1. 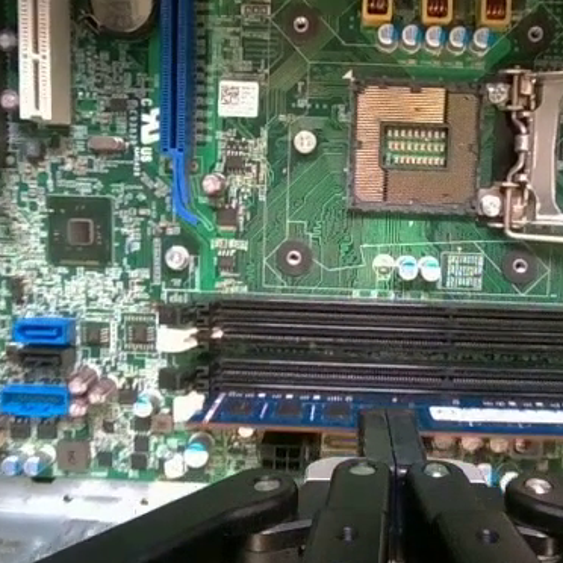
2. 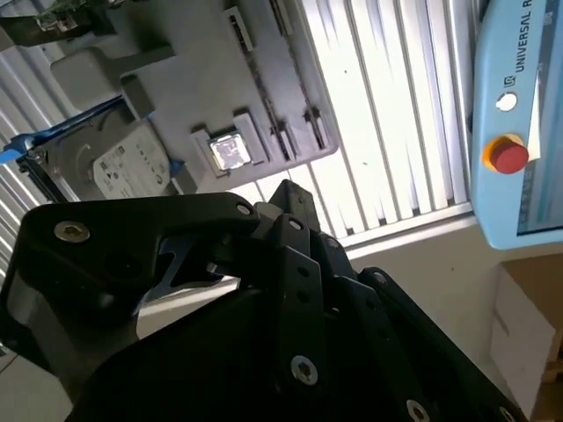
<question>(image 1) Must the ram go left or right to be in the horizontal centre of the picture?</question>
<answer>left</answer>
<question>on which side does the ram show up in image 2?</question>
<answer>left</answer>
